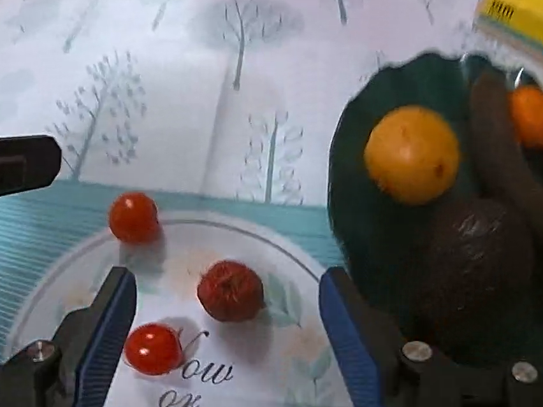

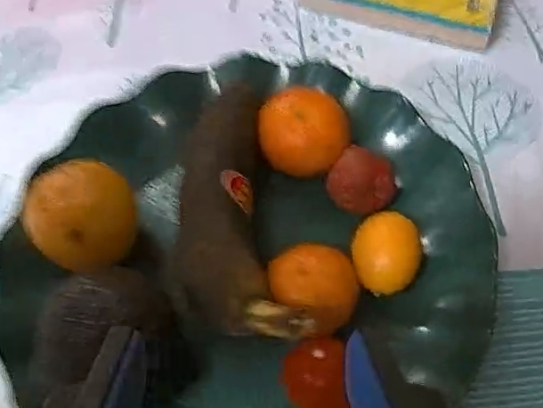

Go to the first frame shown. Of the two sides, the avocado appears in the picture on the right.
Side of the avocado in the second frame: left.
